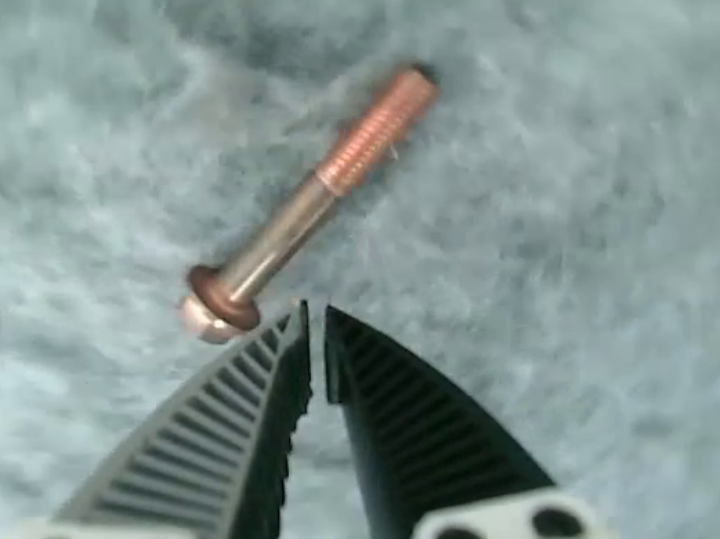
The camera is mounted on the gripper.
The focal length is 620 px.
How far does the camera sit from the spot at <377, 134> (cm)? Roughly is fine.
13 cm
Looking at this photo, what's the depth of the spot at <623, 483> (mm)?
195 mm
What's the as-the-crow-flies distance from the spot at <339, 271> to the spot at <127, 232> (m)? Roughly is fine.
0.05 m
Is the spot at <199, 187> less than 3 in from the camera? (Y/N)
N
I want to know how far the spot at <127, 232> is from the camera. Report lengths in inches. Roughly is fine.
6 in
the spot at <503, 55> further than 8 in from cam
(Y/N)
N
